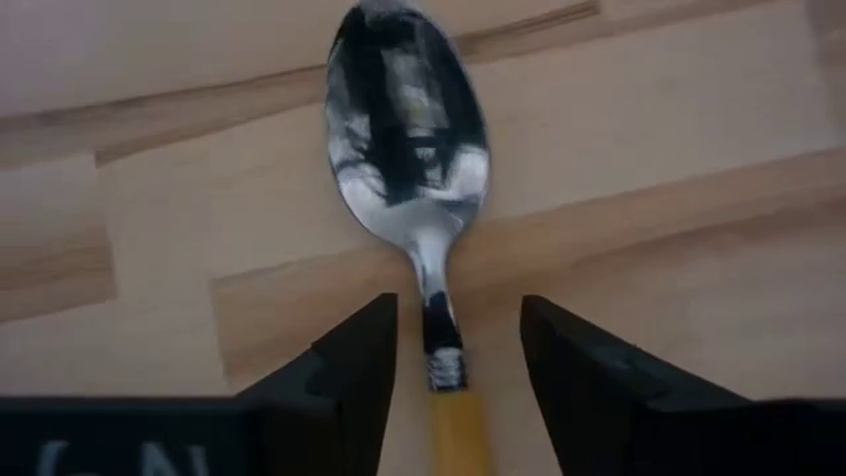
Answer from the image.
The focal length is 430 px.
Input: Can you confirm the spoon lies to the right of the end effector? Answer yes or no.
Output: no
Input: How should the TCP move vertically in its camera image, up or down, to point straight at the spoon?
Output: Aiming the end effector at the spoon requires, in the camera image, a move up.
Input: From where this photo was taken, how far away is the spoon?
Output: The scene depth at the spoon is 9.8 cm.
